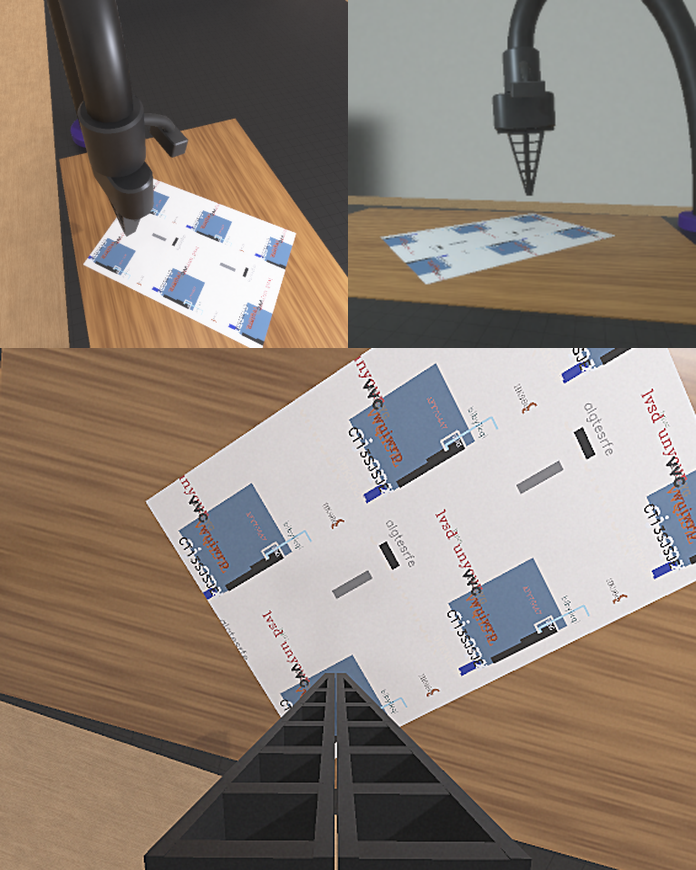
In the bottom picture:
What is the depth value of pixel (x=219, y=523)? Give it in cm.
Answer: 21 centimeters
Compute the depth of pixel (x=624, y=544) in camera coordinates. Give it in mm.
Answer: 206 millimeters
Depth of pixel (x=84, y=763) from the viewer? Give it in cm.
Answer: 104 centimeters
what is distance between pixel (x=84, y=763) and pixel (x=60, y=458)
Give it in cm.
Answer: 124 centimeters
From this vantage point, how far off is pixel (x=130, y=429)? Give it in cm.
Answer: 20 centimeters
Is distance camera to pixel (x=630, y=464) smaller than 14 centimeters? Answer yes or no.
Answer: No
